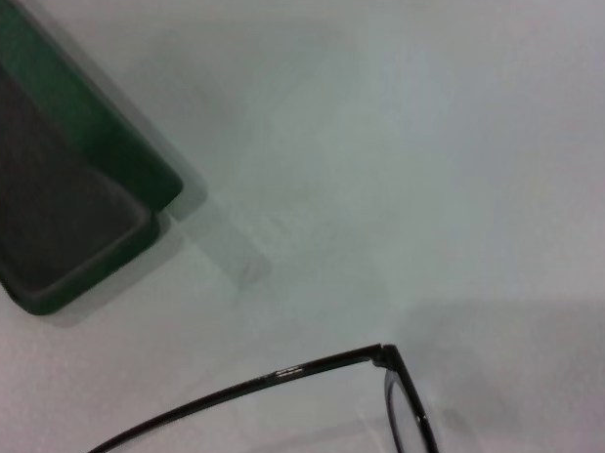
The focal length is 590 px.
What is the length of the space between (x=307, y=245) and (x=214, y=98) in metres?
0.09

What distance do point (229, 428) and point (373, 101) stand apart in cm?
16.3

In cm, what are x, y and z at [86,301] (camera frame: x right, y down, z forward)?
(-8.5, 2.9, 23.7)

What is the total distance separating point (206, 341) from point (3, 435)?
7.7 centimetres

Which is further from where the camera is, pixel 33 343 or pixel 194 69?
pixel 194 69

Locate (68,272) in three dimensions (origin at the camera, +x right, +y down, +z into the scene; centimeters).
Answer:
(-9.1, 1.8, 23.5)

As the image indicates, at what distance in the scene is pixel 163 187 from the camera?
0.25 meters

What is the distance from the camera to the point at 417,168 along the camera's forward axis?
0.27m

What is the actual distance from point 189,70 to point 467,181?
0.14 metres

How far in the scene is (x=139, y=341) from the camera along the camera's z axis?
23.0 centimetres

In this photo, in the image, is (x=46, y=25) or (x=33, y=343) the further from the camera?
(x=46, y=25)

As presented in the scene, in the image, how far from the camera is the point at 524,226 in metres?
0.26

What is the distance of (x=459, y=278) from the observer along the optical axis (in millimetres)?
246

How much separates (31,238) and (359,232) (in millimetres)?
134

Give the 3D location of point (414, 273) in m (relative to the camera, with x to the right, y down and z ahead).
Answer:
(0.047, 0.020, 0.246)

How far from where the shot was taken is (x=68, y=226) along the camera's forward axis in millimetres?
244

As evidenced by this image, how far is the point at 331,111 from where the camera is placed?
282mm

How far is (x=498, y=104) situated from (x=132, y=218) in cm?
18.0

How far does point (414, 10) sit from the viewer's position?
0.31 metres

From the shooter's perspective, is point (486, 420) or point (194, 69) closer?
point (486, 420)

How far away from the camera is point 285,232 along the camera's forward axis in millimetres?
253
